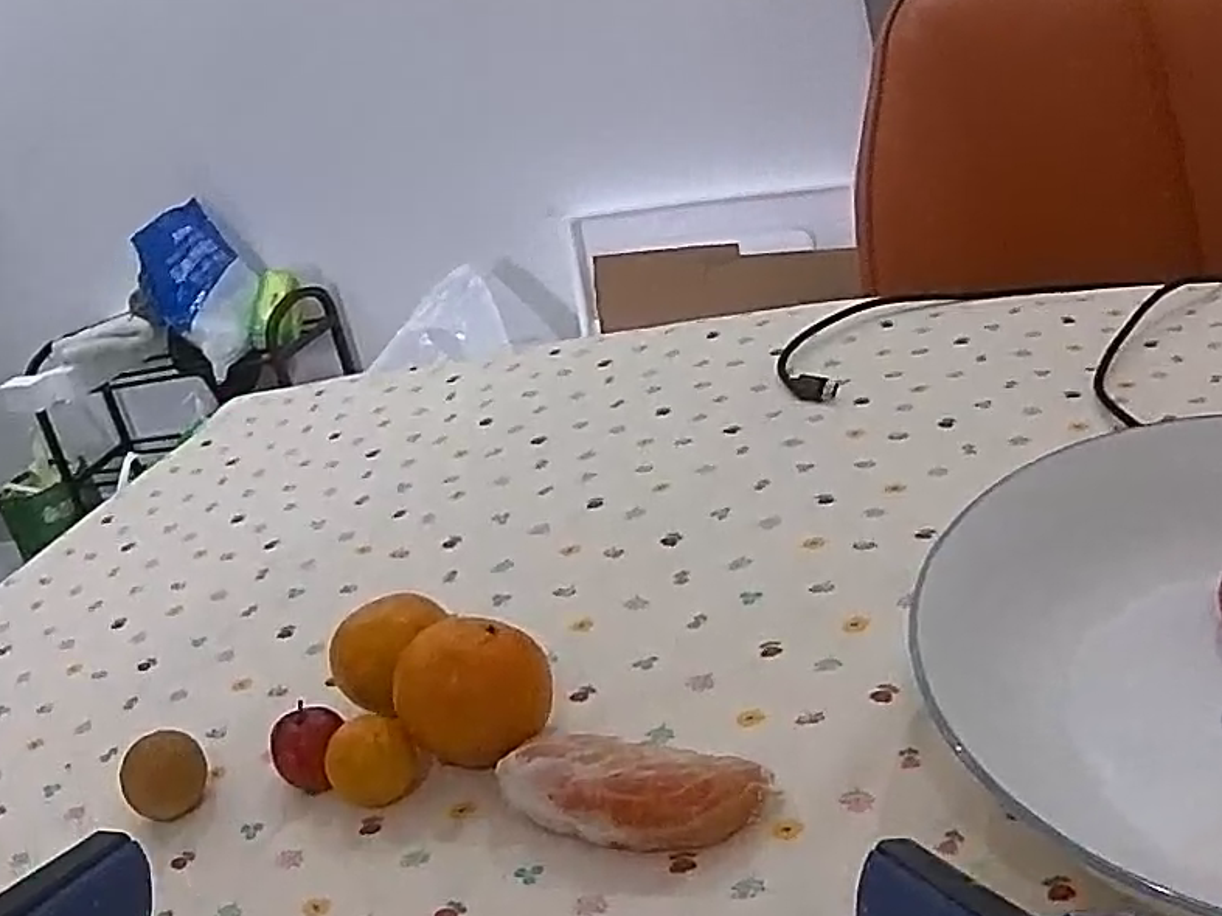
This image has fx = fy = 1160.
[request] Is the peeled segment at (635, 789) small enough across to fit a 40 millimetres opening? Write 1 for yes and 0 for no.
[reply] 1
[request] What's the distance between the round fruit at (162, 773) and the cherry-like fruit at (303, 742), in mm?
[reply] 45 millimetres.
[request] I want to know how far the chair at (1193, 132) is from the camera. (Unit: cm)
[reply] 60.9 centimetres.
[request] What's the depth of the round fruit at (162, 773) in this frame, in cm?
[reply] 32.8 centimetres.
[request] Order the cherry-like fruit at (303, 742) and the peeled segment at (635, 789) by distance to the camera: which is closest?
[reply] The peeled segment.
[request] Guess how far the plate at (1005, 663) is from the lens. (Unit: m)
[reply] 0.266 metres.
